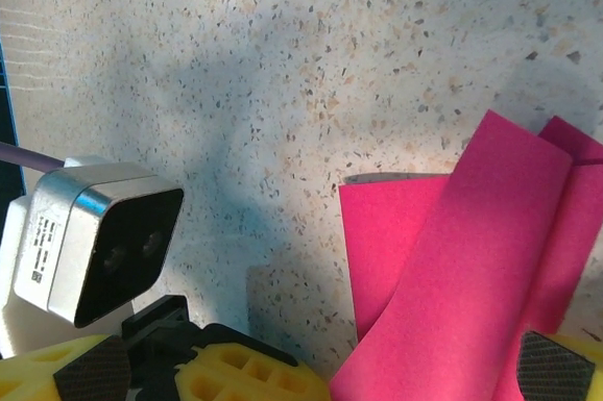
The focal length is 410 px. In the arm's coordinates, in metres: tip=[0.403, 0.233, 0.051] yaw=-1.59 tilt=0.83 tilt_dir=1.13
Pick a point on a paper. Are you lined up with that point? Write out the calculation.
Paper: pixel (414, 387)
Where the gripper would land if it went straight down: (398, 315)
Offset right in the picture ≈ 0.005 m
Offset up in the picture ≈ -0.020 m
Picture right, in the arm's axes = (cos(yaw), sin(yaw)) = (cos(-1.59), sin(-1.59)) = (-0.019, -1.000)
Picture up, in the arm's axes = (-sin(yaw), cos(yaw)) = (1.000, -0.019)
Move = offset right * picture right + offset up * picture up = 0.005 * (-0.019, -1.000) + (-0.020) * (1.000, -0.019) = (-0.020, -0.005) m
New position = tip + move = (0.403, 0.233) + (-0.020, -0.005) = (0.383, 0.228) m
Length of the move = sqrt((-0.020)^2 + (-0.005)^2) = 0.021 m
Lined up (within 0.02 m)? 0.021 >= 0.02, so no
